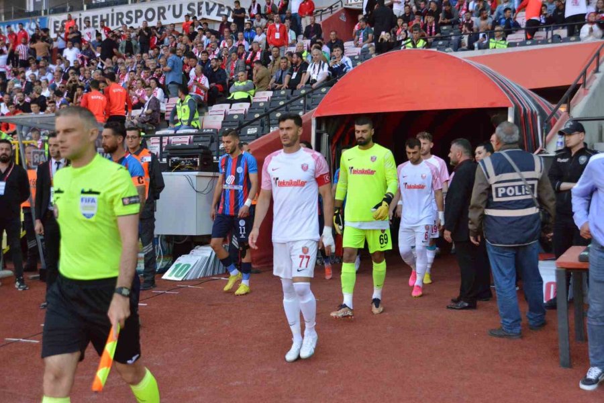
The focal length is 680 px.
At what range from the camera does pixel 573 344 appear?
234 inches

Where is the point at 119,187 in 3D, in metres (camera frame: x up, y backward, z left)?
(0.07, -3.56, 0.95)

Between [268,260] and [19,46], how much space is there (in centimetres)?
2044

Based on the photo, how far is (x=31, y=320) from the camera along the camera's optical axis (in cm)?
734

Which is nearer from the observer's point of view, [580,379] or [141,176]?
[580,379]

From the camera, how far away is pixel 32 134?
12.8 metres

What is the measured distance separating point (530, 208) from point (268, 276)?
4.84 meters

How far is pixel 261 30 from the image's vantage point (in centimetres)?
2075

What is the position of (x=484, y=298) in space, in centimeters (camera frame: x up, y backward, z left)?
(-112, -785, -210)

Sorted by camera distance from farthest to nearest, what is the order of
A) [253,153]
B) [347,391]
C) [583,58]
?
[583,58] > [253,153] > [347,391]

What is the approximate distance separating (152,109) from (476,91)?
954 centimetres

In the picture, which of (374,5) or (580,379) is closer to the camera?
(580,379)

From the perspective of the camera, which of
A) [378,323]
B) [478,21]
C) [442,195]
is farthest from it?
[478,21]

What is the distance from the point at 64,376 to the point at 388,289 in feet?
18.9

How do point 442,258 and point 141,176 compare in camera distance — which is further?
point 442,258

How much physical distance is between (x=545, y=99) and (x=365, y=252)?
620 cm

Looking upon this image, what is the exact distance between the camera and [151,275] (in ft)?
29.6

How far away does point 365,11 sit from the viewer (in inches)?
771

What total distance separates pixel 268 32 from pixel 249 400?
16418mm

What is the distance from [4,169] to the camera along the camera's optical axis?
903 cm

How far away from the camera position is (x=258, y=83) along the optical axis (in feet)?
56.6

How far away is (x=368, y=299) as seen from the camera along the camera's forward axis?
810 cm

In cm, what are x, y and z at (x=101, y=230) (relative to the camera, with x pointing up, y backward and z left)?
(-15, -359, 106)
